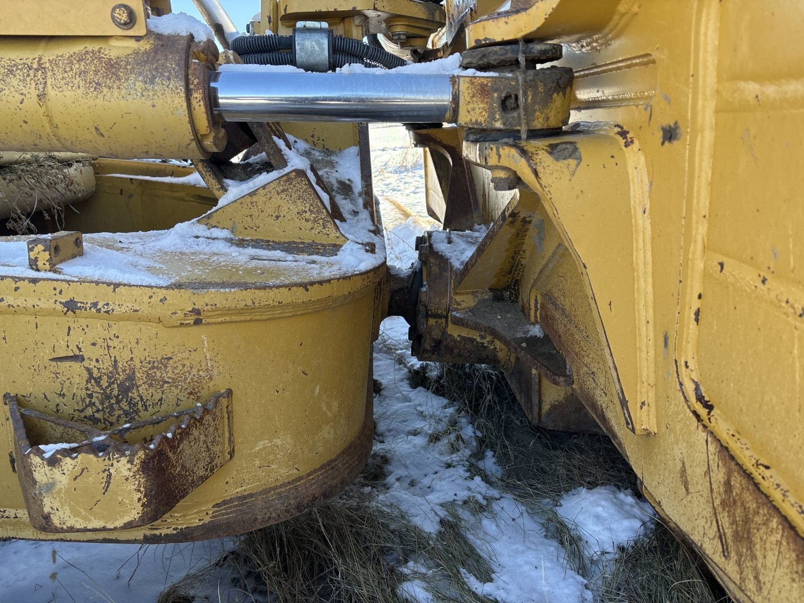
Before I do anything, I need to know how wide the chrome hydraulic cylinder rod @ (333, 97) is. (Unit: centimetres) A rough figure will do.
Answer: Something like 7 centimetres.
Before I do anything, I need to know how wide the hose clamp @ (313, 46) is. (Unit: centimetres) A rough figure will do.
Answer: Something like 7 centimetres.
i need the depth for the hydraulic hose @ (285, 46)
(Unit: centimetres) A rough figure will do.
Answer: Its depth is about 191 centimetres.
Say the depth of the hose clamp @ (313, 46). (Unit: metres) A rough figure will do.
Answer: That's 1.80 metres.
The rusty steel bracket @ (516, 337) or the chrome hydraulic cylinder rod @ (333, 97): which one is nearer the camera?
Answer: The closer one is the chrome hydraulic cylinder rod.
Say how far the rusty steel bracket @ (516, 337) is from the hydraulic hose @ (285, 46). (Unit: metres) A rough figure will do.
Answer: I'd say 0.74 metres.
